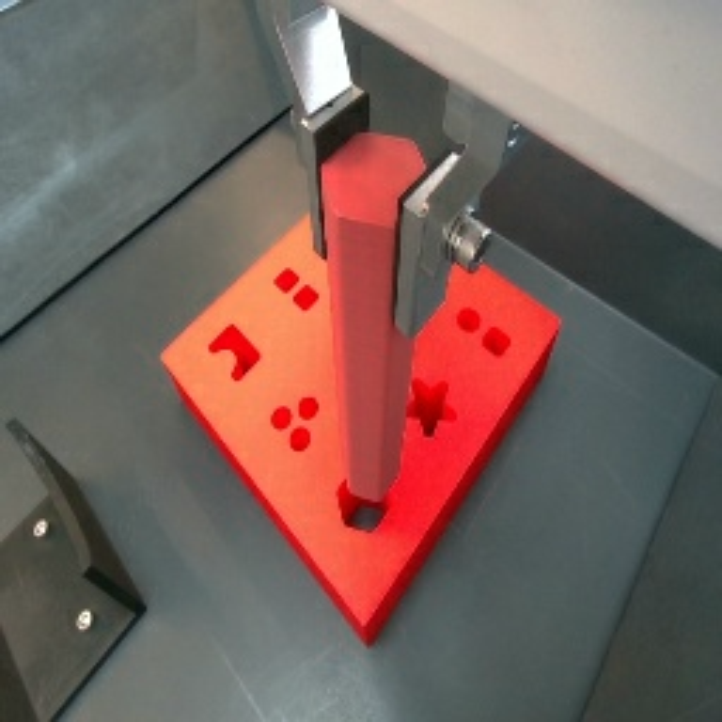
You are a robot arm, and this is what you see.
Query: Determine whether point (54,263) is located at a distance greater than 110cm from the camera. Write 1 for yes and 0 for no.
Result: 0
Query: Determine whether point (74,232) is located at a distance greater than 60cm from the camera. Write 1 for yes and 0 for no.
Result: 0
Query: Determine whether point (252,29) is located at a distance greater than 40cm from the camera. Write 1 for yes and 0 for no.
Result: 1
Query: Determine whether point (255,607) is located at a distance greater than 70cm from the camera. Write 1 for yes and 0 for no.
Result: 0
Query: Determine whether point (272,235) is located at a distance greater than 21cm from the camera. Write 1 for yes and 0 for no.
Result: 1
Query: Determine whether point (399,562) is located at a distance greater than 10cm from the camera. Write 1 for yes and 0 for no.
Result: 1
